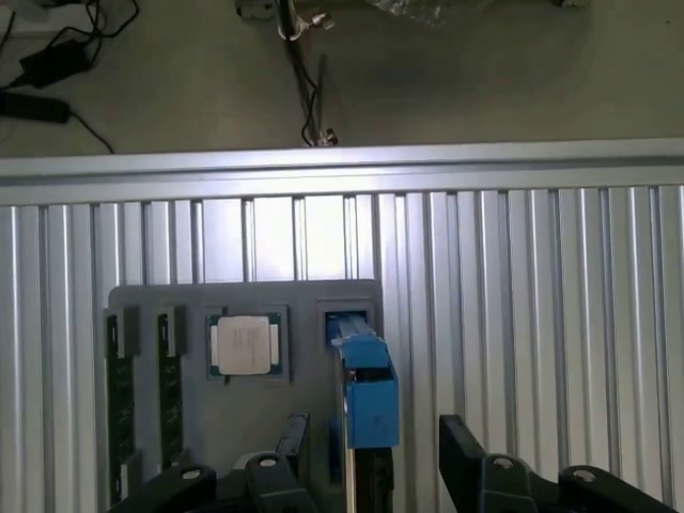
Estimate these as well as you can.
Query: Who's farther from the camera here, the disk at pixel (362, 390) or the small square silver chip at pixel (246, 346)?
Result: The small square silver chip.
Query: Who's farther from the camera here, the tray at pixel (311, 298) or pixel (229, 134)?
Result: Pixel (229, 134).
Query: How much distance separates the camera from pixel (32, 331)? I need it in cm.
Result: 32.0 cm.
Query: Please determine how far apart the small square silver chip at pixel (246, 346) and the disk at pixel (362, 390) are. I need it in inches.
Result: 6.2 in.
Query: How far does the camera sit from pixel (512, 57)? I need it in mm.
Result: 1176 mm.
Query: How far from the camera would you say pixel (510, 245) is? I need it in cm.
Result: 32.6 cm.
